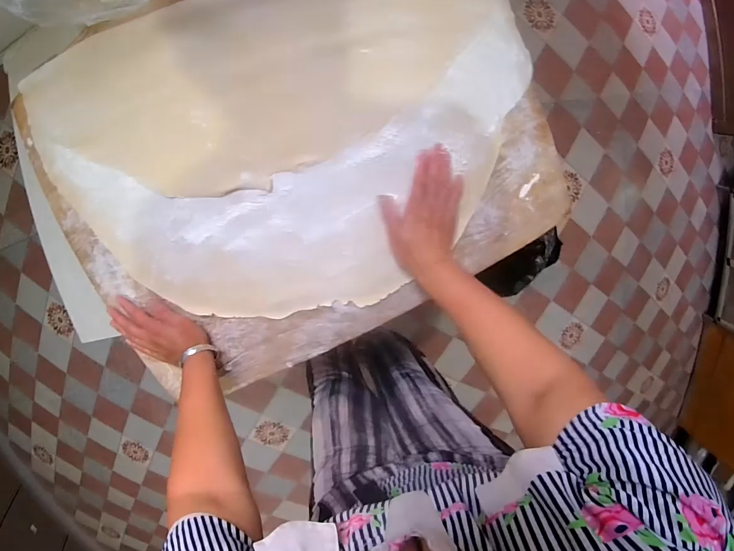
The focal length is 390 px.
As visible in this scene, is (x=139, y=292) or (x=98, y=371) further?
(x=98, y=371)

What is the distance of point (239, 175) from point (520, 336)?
0.39m

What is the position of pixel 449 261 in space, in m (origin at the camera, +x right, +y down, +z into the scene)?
(0.104, -0.017, 0.486)

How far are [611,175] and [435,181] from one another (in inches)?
44.82

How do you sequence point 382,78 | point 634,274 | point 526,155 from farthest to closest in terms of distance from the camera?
point 634,274
point 526,155
point 382,78

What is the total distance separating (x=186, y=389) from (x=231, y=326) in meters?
0.12

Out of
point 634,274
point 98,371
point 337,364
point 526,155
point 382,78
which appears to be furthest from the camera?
point 634,274

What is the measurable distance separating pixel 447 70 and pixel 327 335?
0.42 m

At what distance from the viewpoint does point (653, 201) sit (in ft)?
4.35

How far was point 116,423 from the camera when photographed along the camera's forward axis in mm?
1208

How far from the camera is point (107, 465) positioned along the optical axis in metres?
1.23

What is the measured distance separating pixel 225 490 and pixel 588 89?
1.48 metres

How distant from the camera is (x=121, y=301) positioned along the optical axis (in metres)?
0.50

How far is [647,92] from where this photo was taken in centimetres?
113.7

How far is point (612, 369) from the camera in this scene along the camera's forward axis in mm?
1598

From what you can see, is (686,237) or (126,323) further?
(686,237)

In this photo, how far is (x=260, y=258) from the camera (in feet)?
1.69

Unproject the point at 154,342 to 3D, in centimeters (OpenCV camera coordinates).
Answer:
(-31.0, 10.5, 50.4)

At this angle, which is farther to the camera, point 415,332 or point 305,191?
point 415,332

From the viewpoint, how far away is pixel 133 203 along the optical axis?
1.500ft

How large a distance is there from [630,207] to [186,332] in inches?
62.04

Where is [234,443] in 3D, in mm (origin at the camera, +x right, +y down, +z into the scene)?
(-162, 211, 432)

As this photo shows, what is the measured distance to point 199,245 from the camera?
0.49 meters
